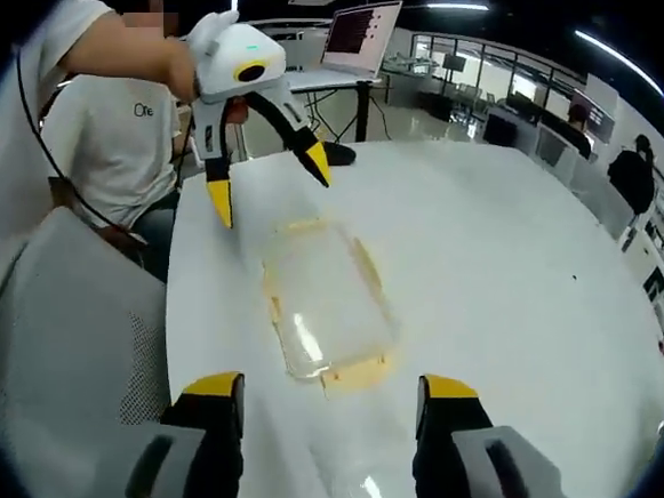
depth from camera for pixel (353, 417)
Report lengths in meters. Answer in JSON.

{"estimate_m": 0.157}

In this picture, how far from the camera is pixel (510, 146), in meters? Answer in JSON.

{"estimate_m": 2.715}

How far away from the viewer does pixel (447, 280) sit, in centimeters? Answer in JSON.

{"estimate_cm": 25.7}

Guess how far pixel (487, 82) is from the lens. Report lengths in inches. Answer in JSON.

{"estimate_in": 129.7}

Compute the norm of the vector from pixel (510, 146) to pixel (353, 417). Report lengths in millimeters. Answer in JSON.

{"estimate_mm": 4121}

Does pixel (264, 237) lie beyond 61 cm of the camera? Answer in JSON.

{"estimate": false}

